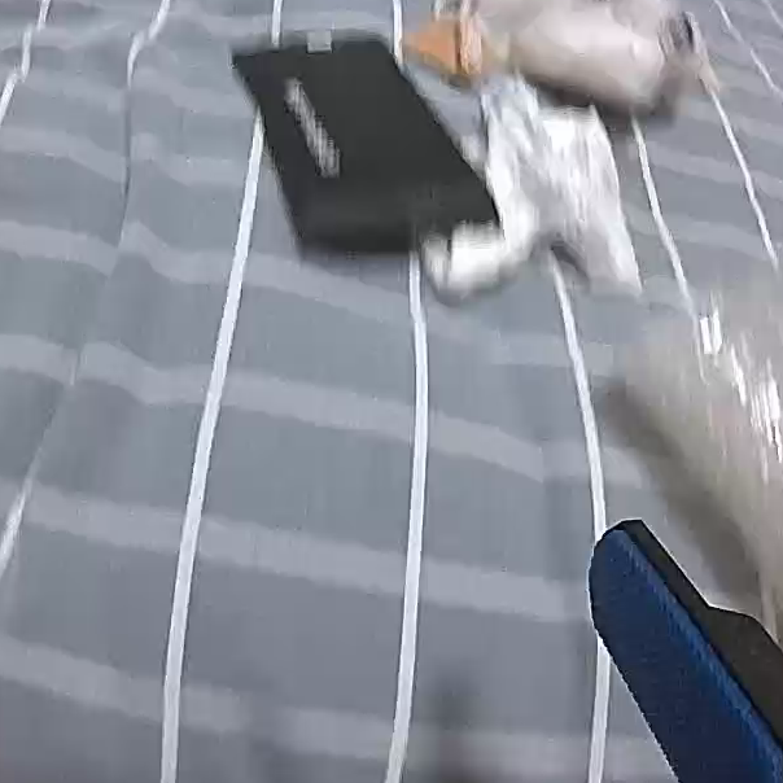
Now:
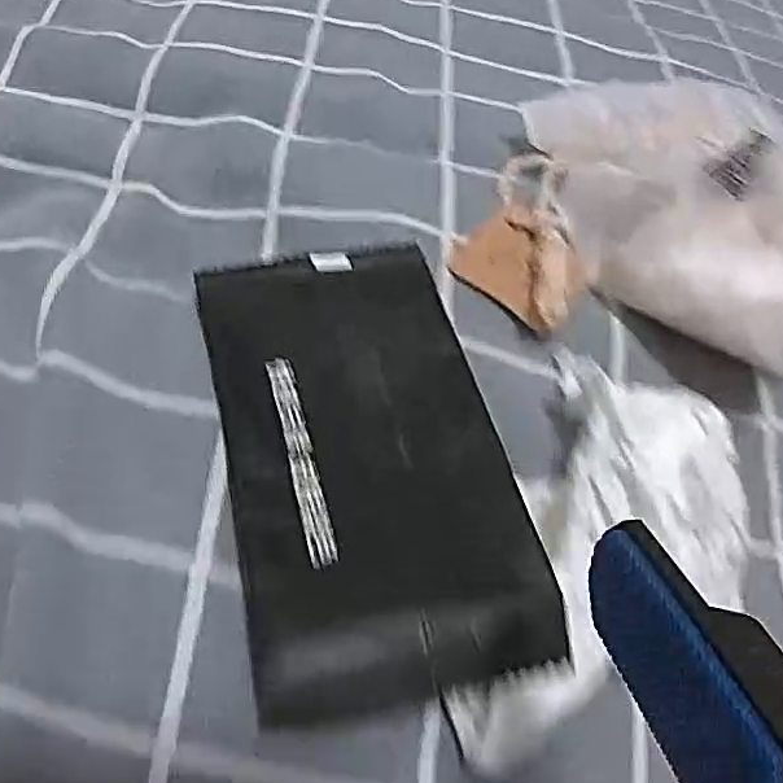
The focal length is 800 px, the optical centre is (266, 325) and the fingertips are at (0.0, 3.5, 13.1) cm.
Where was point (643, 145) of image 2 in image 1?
out of view
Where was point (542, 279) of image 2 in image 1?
[465, 51]
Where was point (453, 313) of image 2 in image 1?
[405, 71]
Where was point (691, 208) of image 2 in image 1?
[568, 7]
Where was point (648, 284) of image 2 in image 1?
[540, 54]
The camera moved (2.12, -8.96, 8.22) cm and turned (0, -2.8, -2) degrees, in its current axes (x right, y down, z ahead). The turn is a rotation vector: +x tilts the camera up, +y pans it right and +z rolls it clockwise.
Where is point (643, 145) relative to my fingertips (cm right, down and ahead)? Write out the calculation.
Match in image 1: out of view, so can't triangulate
Depth by eye ~ 21.0 cm
Right of the camera ~ 11.0 cm
Down from the camera ~ -5.2 cm
From the fingertips = (right, down, depth) - fingertips = (11.0, -5.2, 21.0) - (0.0, 3.5, 13.1) = (11.0, -8.7, 7.9) cm
Is that point where the fingertips would close? no
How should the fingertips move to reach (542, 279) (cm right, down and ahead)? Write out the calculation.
Match in image 1: (465, 51)
Lens distortion: too large to triangulate
Depth by eye ~ 20.2 cm
Right of the camera ~ 7.3 cm
Down from the camera ~ -1.2 cm
From the fingertips = (right, down, depth) - fingertips = (7.3, -1.2, 20.2) - (0.0, 3.5, 13.1) = (7.3, -4.7, 7.1) cm
Is that point where the fingertips would close? no
